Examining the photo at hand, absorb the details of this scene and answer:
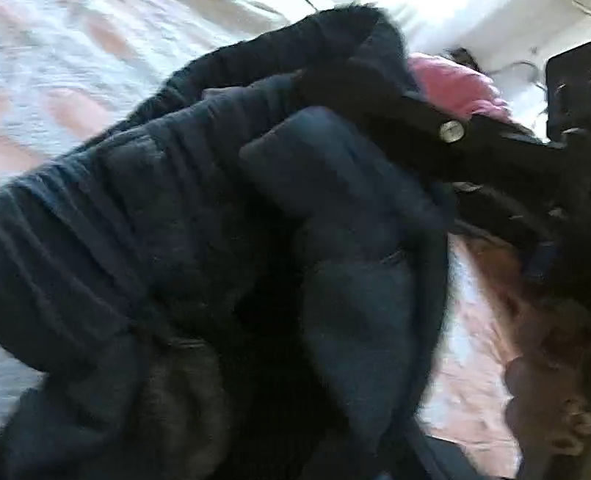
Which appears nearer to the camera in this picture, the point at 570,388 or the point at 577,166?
the point at 577,166

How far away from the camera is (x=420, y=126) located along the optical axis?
4.14 inches

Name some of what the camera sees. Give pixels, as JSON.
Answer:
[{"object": "pants", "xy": [219, 309]}]

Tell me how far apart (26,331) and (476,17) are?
11.964 feet

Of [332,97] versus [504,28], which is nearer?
[332,97]

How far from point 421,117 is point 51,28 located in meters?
0.291

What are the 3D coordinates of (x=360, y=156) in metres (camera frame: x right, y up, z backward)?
(0.015, 0.018, -0.099)

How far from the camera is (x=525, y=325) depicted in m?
0.160

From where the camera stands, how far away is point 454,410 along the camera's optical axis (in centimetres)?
39.8

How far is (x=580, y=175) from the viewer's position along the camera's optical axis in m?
0.089

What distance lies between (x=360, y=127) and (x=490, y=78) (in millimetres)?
3870

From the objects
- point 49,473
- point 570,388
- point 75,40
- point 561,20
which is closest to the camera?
point 49,473

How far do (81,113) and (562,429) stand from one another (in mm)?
291

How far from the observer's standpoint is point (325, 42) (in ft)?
0.403

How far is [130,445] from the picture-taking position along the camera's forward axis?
3.68 inches

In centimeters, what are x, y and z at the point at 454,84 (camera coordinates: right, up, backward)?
(37.4, 35.6, -95.5)

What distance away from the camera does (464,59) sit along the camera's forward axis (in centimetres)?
325.9

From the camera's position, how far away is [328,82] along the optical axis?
11.0 centimetres
